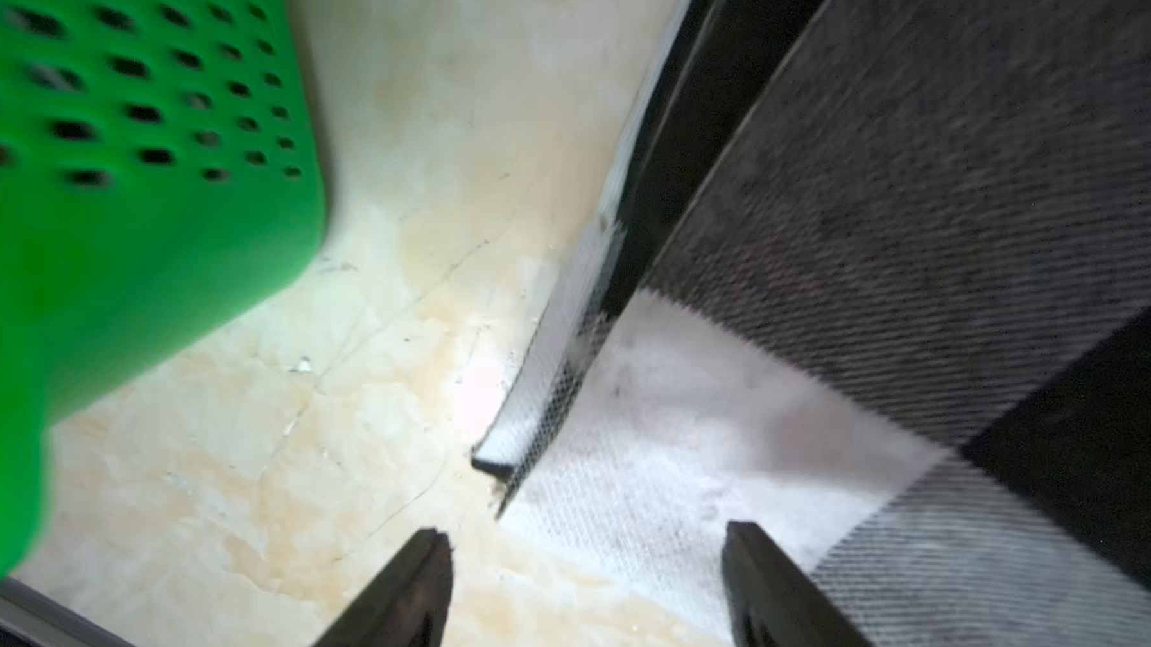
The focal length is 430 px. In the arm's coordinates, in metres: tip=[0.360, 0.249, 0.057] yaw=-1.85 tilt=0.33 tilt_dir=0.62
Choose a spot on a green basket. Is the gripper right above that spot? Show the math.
Green basket: pixel (143, 201)
Spot straight below the gripper: (618, 444)
Gap right in the picture ≈ -0.088 m
Gap up in the picture ≈ 0.071 m
Picture right, in the arm's axes = (cos(yaw), sin(yaw)) = (cos(-1.85), sin(-1.85)) = (-0.276, -0.961)
Picture up, in the arm's axes = (-sin(yaw), cos(yaw)) = (0.961, -0.276)
Move = gap right × picture right + gap up × picture up = -0.088 × (-0.276, -0.961) + 0.071 × (0.961, -0.276) = (0.093, 0.065) m
New position = tip + move = (0.360, 0.249) + (0.093, 0.065) = (0.453, 0.314) m
Length of the move = √(0.093² + 0.065²) = 0.113 m
Lined up (within 0.02 m)? 0.113 ≥ 0.02, so no
